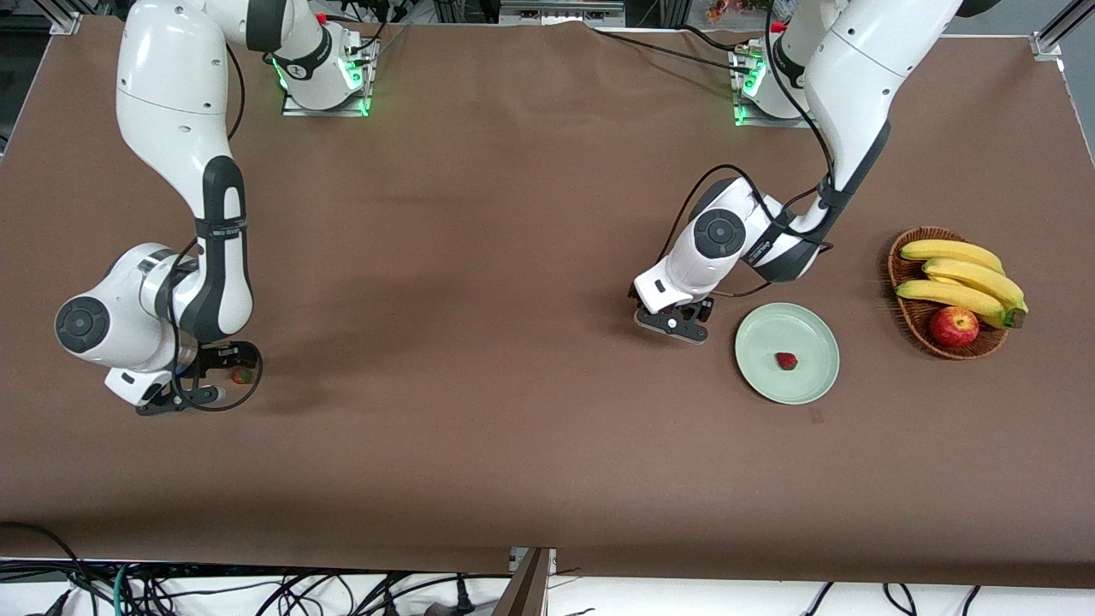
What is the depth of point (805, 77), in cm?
69.2
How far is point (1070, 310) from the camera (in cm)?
110.7
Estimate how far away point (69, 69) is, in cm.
129.3
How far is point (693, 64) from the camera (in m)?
1.295
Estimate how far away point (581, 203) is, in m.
1.185
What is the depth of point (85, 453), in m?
1.021
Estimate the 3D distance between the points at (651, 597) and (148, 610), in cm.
83.8
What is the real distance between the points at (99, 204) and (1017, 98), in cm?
204.0
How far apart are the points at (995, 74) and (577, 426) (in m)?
1.275
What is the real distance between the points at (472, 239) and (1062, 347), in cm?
118.0
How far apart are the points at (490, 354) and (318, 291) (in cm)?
37.3
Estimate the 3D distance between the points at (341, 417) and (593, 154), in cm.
74.5
